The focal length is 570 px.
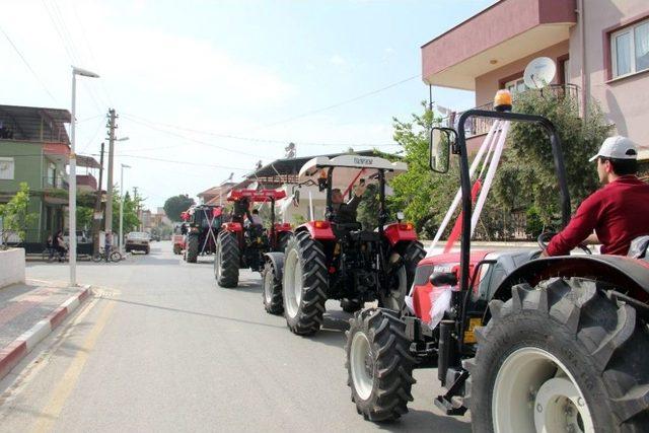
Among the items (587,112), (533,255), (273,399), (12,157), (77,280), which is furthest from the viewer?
(12,157)

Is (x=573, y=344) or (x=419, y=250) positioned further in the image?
(x=419, y=250)

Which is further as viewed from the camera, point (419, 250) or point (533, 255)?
point (419, 250)

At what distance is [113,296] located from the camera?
12969mm

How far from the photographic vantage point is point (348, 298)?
867 centimetres

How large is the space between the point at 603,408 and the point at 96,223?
3317 centimetres

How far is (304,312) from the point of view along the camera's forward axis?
25.8ft

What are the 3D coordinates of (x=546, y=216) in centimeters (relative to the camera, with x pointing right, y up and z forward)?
(524, 0, 1345)

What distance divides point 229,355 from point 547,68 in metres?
10.6

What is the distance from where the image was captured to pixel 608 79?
14531mm

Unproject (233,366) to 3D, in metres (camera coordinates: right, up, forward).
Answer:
(-1.03, -1.71, 6.49)

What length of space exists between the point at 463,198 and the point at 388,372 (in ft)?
4.83

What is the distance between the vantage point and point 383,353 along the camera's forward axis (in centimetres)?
441

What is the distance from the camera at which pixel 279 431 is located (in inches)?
176

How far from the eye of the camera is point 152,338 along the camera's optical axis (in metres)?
8.09

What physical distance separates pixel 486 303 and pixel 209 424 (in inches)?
95.0

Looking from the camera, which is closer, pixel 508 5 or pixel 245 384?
pixel 245 384

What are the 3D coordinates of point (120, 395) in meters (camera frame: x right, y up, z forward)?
(-1.93, -1.70, 5.39)

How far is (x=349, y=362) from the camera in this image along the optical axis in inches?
197

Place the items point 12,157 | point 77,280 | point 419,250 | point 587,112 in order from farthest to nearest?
1. point 12,157
2. point 77,280
3. point 587,112
4. point 419,250

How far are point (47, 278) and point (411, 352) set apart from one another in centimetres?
1547

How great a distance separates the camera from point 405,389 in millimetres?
4395

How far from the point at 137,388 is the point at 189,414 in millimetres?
1000
